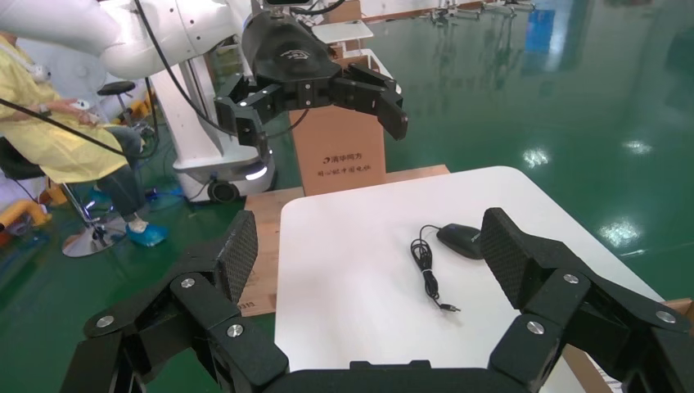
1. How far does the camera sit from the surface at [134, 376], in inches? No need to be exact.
~3 inches
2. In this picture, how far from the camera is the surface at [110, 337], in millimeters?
~80 millimeters
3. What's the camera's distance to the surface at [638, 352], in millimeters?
~87 millimeters
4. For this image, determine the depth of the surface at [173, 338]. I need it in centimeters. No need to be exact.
~10 centimeters
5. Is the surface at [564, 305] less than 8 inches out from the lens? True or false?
true
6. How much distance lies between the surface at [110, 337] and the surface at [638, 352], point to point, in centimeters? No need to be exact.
~13 centimeters
